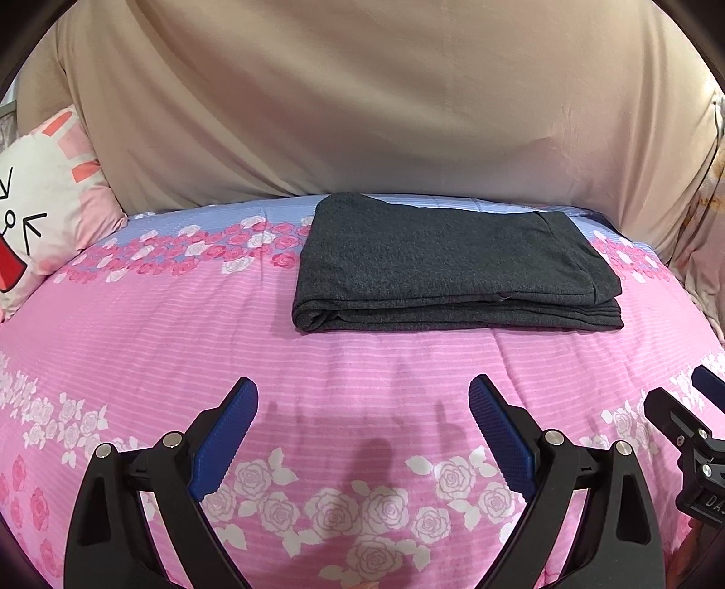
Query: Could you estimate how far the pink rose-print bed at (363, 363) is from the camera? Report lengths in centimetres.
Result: It's about 18.6 centimetres away.
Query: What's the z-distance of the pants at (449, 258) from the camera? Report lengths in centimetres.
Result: 22.8 centimetres.
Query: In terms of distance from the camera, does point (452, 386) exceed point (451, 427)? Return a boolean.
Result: True
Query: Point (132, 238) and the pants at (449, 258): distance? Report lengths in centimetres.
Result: About 47.6 centimetres, straight-line.
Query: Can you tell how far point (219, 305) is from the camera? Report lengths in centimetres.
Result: I'd say 22.2 centimetres.
